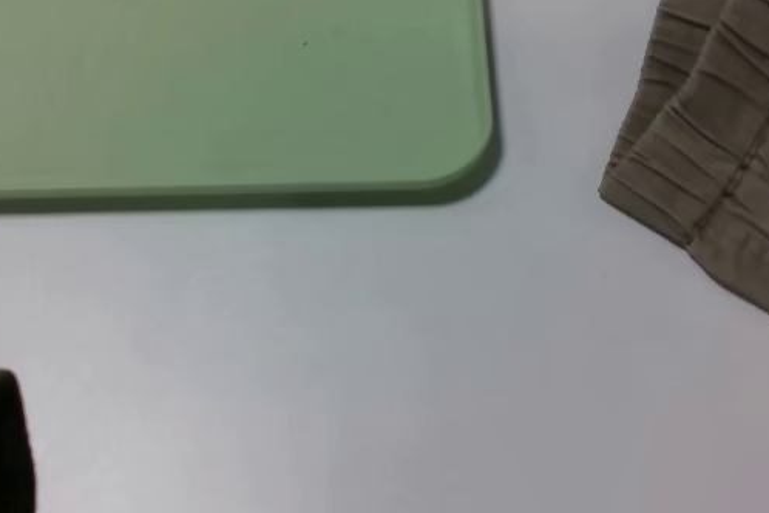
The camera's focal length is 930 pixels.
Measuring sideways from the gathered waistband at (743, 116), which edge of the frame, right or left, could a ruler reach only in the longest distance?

Left

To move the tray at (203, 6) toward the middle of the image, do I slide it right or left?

Right

